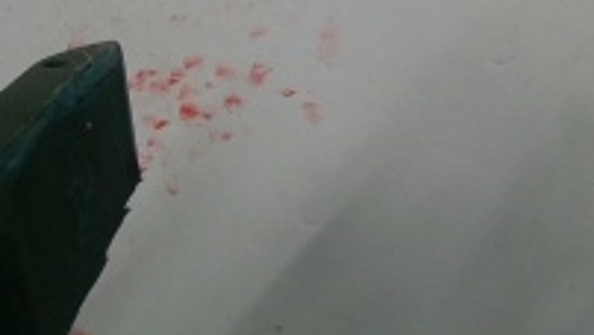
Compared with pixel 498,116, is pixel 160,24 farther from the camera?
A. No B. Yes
B.
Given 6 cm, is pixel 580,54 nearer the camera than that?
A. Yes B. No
B.
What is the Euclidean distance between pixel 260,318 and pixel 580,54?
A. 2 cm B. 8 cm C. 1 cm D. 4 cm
B.
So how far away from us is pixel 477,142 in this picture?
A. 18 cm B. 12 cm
B.
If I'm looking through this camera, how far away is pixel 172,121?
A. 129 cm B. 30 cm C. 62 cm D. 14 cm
D.
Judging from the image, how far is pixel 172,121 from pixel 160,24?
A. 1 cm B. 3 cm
B.
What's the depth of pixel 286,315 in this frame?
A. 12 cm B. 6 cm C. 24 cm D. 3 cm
A.
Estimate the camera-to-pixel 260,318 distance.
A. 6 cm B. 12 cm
B.
